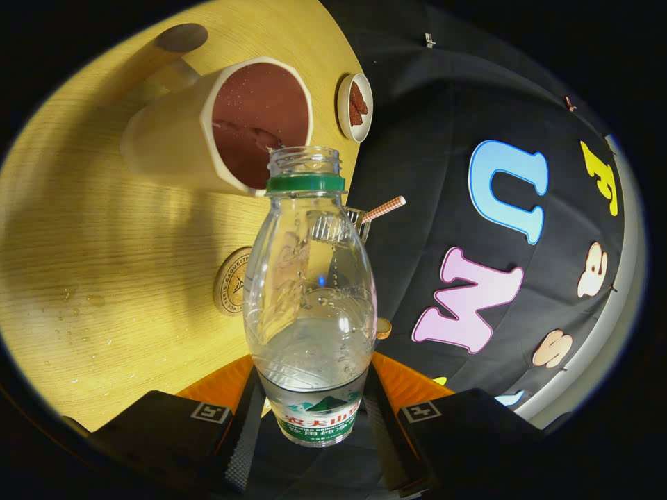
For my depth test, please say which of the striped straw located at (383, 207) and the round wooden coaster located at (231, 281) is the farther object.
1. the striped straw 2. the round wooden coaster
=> 1. the striped straw
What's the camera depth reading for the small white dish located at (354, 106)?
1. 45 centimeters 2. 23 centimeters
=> 1. 45 centimeters
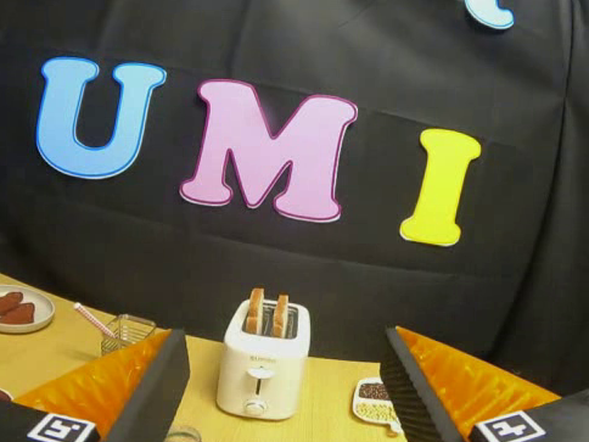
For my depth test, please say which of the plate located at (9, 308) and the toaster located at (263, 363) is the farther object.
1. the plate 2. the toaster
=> 1. the plate
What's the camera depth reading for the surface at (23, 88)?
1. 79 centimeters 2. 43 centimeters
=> 1. 79 centimeters
